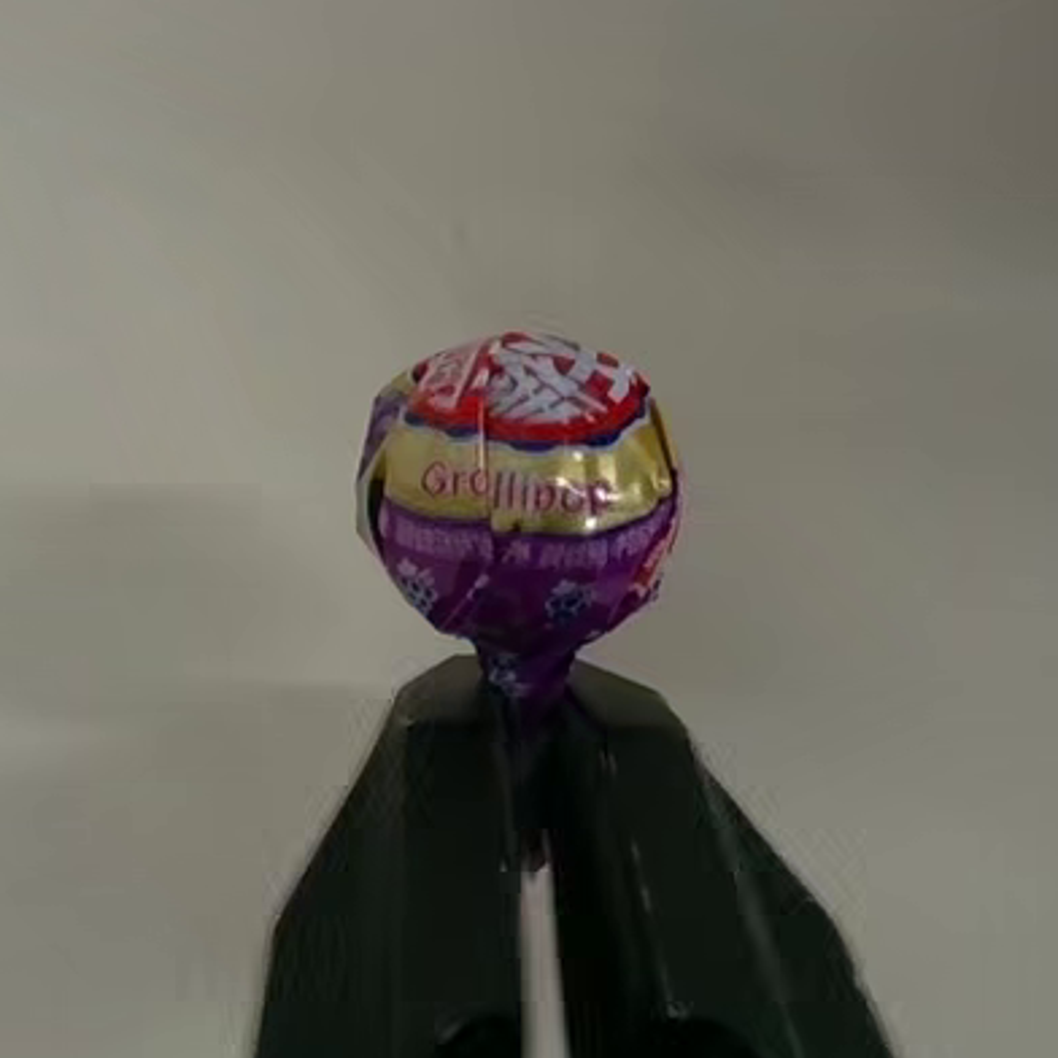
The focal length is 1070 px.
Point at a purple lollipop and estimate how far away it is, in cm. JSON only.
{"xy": [516, 495], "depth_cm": 8.1}
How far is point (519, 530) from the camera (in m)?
0.08
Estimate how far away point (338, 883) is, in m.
0.07
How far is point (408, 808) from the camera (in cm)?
7.2
